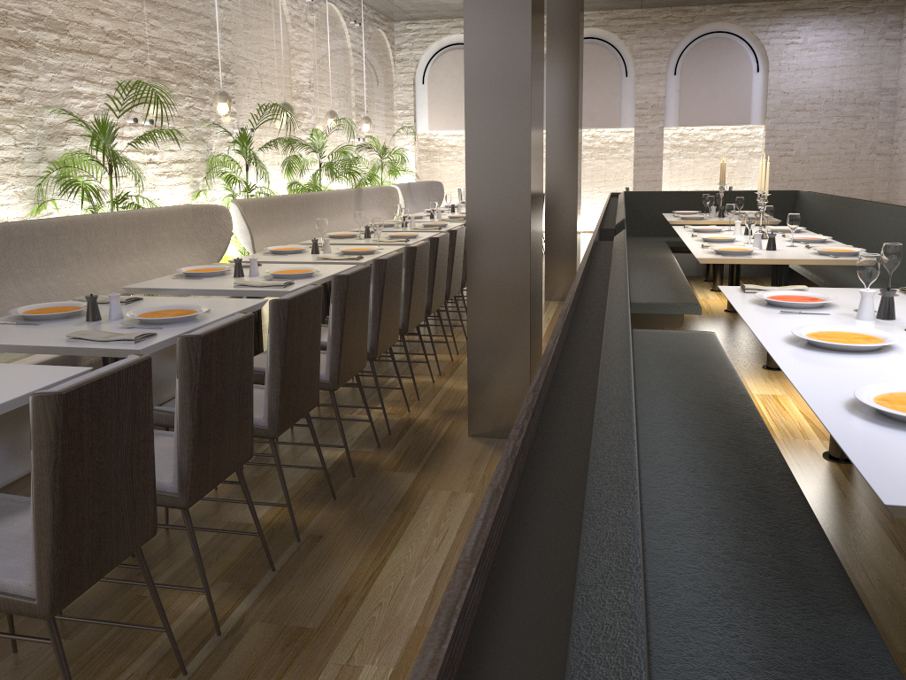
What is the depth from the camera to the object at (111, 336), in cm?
283.4
